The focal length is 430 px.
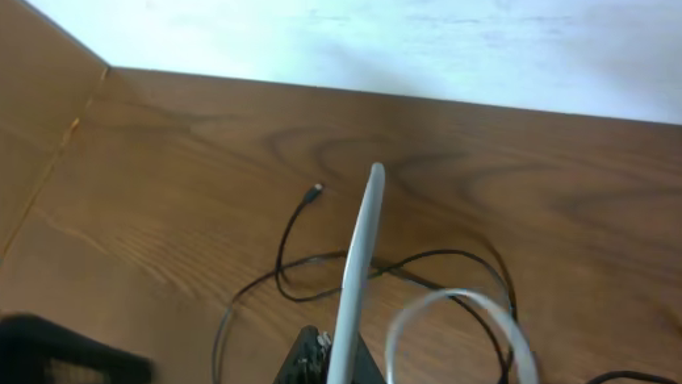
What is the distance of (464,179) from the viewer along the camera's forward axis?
49.9 centimetres

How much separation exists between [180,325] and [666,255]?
1.849ft

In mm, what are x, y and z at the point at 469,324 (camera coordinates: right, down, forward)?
(130, 135, 437)

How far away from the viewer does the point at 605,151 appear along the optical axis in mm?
451

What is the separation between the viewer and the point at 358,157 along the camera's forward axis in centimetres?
56.8

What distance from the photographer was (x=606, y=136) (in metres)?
0.46

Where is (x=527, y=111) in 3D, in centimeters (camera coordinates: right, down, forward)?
(21.2, -9.2, 50.1)

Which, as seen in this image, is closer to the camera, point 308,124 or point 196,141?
point 308,124

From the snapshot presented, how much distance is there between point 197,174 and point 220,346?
10.99 inches

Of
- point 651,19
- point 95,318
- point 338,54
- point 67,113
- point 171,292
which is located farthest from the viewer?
point 67,113

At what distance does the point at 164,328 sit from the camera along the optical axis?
1.925ft

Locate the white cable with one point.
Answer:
(347, 262)

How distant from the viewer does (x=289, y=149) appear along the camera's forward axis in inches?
24.40

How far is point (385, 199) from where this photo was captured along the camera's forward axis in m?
0.53

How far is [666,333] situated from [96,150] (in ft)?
2.99

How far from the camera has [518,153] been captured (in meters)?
0.49

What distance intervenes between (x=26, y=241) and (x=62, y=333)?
0.75m

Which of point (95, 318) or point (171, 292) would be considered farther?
point (95, 318)
